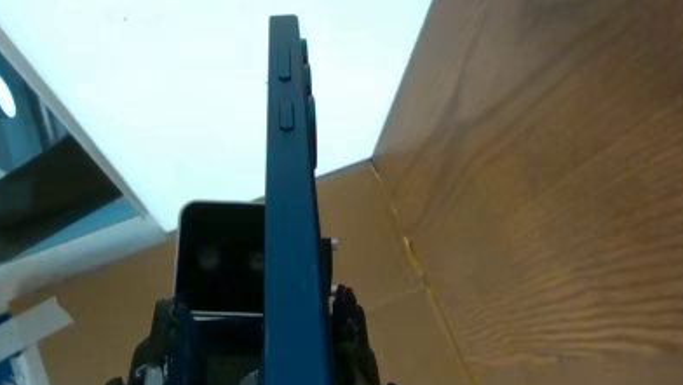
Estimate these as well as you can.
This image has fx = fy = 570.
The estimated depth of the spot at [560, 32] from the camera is 15.7 inches.
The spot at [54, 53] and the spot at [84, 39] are 1.0 inches apart.
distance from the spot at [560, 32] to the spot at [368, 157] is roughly 20.7 inches
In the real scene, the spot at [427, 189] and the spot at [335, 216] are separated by 8.3 inches, point to point.
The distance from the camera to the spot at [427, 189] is 28.8 inches.
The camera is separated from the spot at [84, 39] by 16.1 inches.
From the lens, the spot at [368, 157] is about 35.9 inches away.
